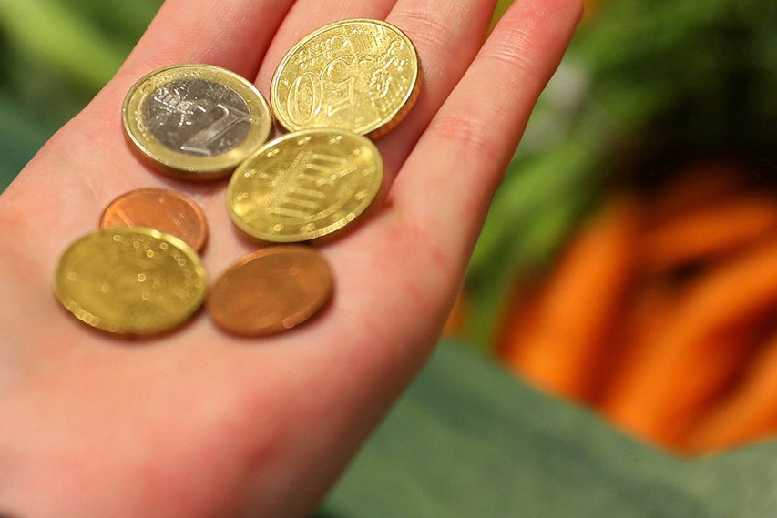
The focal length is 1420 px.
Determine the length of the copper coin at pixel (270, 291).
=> Looks like 0.018 meters.
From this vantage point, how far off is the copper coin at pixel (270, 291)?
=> I'd estimate 0.202 meters.
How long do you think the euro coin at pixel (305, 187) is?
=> 0.025 meters or so.
